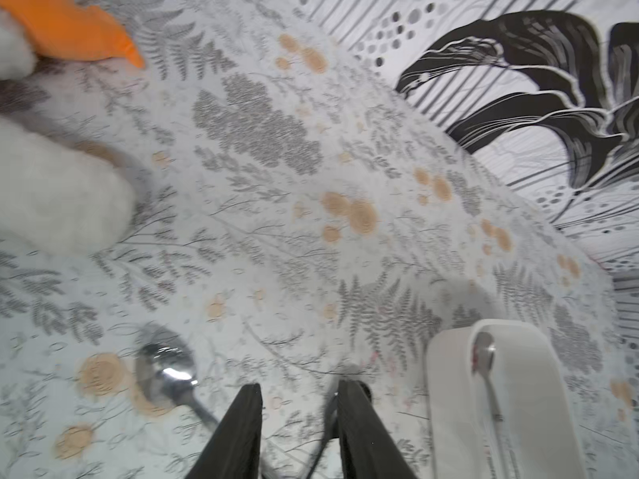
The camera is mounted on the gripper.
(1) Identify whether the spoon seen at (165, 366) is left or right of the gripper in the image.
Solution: left
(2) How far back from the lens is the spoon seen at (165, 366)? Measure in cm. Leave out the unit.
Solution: 21.1
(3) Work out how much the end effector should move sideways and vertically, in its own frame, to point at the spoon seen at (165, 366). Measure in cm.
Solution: left: 10.3, then down: 9.0
